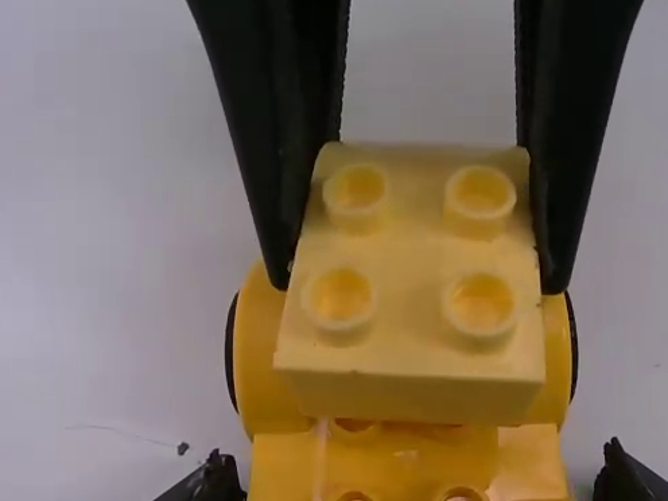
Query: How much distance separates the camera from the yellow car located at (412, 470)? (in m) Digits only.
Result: 0.086
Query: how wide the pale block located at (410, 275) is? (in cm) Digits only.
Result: 3.4
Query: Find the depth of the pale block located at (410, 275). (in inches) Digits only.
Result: 2.9
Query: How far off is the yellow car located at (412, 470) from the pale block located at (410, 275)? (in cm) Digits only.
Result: 3.4
